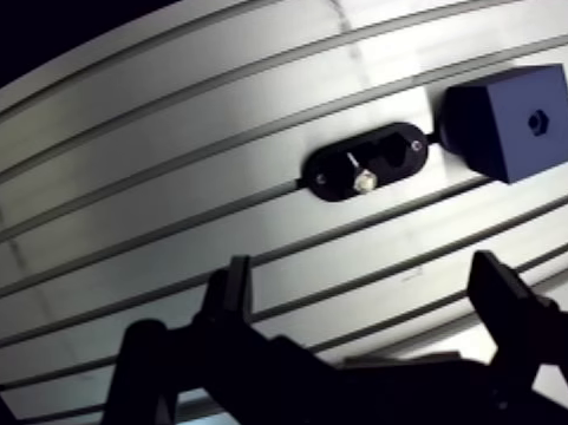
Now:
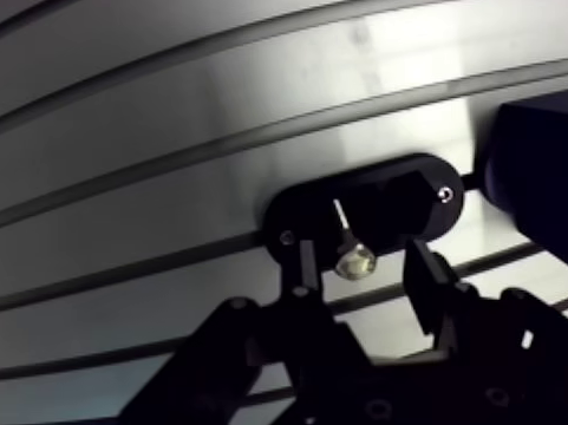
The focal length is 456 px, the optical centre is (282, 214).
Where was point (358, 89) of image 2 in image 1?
[356, 86]
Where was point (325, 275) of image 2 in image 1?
[345, 205]
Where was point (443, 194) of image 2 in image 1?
[414, 145]
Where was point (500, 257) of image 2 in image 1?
[462, 189]
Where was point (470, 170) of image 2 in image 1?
[431, 130]
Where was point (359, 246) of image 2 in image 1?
[366, 171]
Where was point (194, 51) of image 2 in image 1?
[253, 68]
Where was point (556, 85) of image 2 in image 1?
[485, 71]
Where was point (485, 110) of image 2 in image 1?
[438, 92]
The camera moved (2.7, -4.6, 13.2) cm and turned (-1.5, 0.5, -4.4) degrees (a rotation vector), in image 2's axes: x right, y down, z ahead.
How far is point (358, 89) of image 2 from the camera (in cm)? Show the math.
Same point in image 1: (356, 86)
Lens distortion: too large to triangulate
Depth ≈ 21.1 cm
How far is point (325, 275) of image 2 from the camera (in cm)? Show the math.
Same point in image 1: (345, 205)
Lens distortion: small
Corrected for the turn = (345, 205) rotated by (1.5, -0.5, 4.4) degrees = (342, 198)
Parallax in y = 198 - 275 = -77 px
Pixels from centre = 198 - 214 = -16 px
Depth = (focal length × move down - pixels from centre × move ahead) / parallax = (456 × (-4.6) - (-16) × 13.2) / (-77) = (-2097.6 - (-211.2)) / (-77) = -1886.4 / (-77) = 24.5 cm
